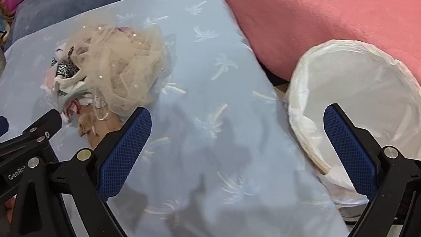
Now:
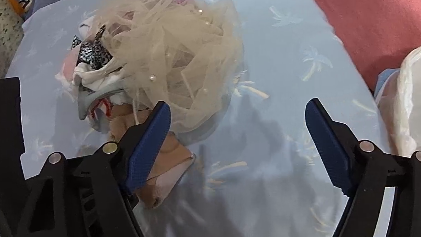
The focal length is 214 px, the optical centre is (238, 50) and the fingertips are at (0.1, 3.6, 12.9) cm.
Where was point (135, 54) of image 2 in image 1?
[92, 66]
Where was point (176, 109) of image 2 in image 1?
[117, 98]
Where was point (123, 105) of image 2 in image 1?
[89, 105]
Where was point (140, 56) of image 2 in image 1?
[95, 67]
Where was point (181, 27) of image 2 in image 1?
[121, 46]
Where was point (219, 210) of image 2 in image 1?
[150, 173]
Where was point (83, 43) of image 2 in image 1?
[59, 62]
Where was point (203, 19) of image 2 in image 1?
[136, 40]
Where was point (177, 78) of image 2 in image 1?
[119, 80]
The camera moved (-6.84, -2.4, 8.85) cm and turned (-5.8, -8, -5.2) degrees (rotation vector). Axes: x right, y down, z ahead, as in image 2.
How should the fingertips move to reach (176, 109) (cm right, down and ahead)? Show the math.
In image 1: (117, 98)
Lens distortion: too large to triangulate
Estimated depth ≈ 15.8 cm
Right of the camera ≈ -4.9 cm
Down from the camera ≈ 4.6 cm
Offset = (right, down, depth) − fingertips = (-4.9, 4.6, 15.8) − (0.1, 3.6, 12.9) = (-5.0, 1.0, 2.9) cm
Between the fingers? no
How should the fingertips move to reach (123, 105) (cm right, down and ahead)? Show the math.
In image 1: (89, 105)
Lens distortion: too large to triangulate
Estimated depth ≈ 20.6 cm
Right of the camera ≈ -12.7 cm
Down from the camera ≈ 6.1 cm
Offset = (right, down, depth) − fingertips = (-12.7, 6.1, 20.6) − (0.1, 3.6, 12.9) = (-12.8, 2.5, 7.7) cm
Between the fingers? no
